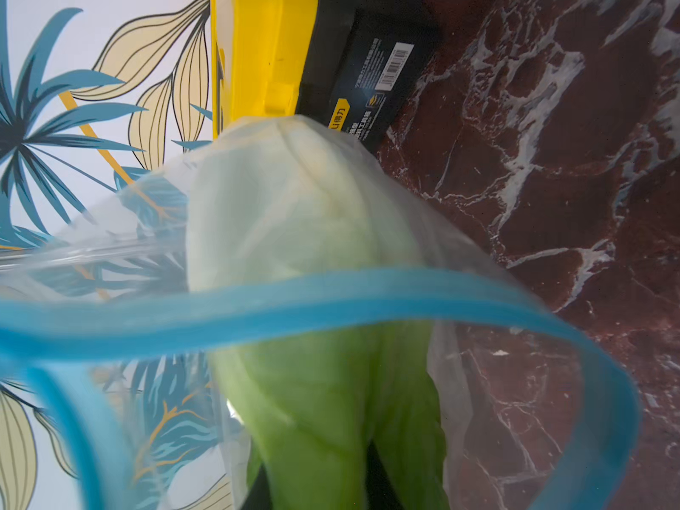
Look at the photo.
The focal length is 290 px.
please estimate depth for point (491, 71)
9.0 inches, roughly.

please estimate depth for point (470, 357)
11.0 inches, roughly.

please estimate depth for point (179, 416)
21.8 inches, roughly.

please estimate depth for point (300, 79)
8.9 inches, roughly.

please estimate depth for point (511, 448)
10.1 inches, roughly.

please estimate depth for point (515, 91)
8.5 inches, roughly.

